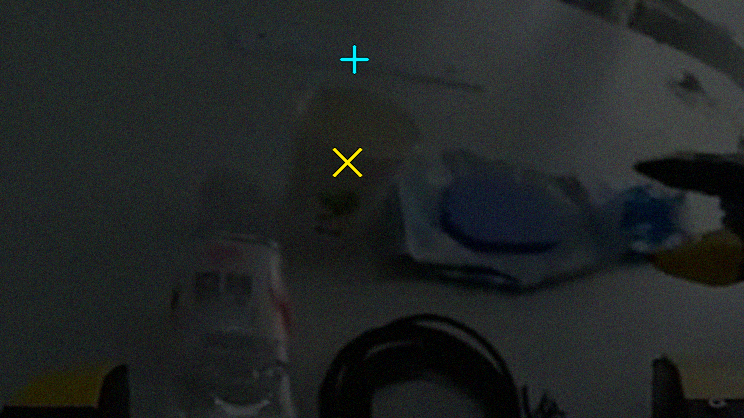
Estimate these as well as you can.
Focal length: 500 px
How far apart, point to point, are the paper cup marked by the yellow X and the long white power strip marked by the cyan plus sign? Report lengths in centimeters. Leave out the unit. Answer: 28.8
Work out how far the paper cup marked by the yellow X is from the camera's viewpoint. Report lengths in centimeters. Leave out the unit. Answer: 25.5
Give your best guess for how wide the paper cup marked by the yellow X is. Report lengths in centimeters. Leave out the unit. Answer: 5.8
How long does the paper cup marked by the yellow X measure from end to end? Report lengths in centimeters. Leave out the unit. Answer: 8.9
